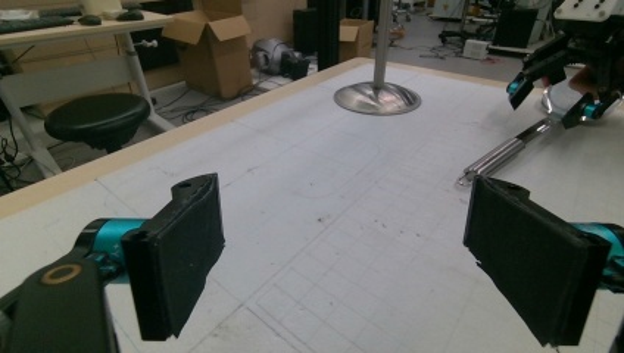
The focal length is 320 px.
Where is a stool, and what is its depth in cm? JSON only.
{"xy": [97, 121], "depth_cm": 98.9}
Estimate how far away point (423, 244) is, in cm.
27.6
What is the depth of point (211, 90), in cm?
227.6
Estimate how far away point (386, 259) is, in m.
0.262
